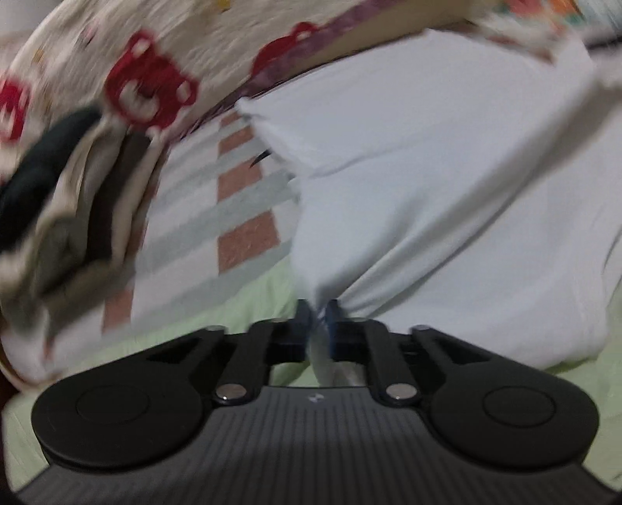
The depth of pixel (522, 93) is 26.5 cm.
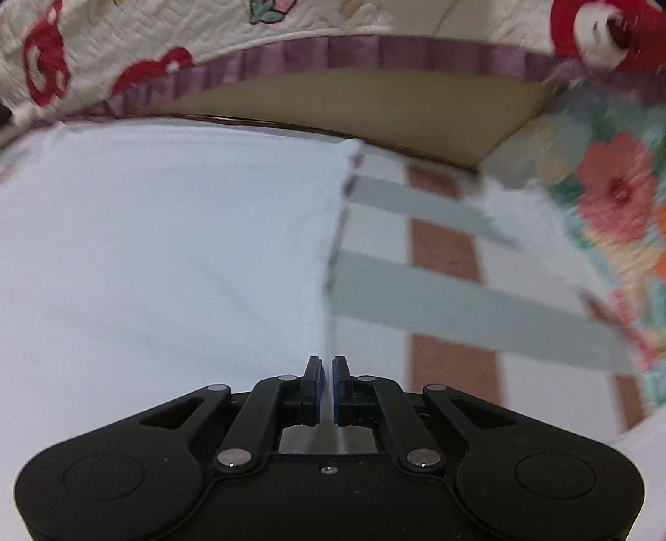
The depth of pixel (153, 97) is 40.3 cm.
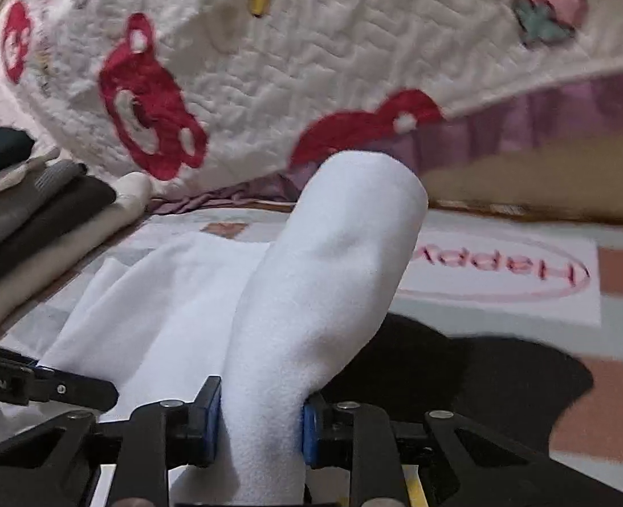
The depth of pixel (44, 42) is 54.8 cm.
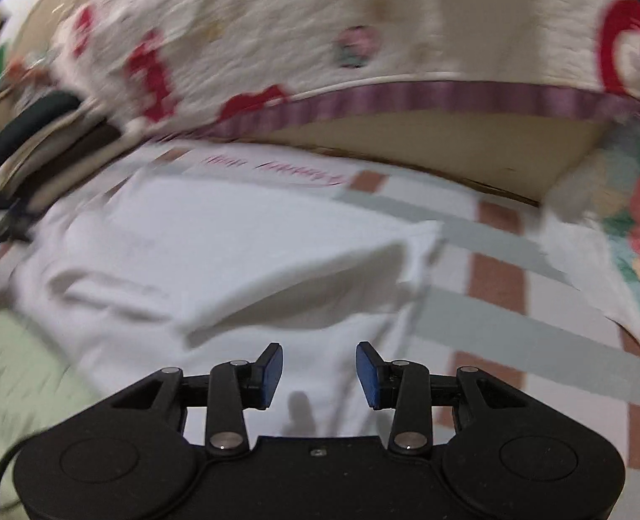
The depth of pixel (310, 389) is 19.6 cm.
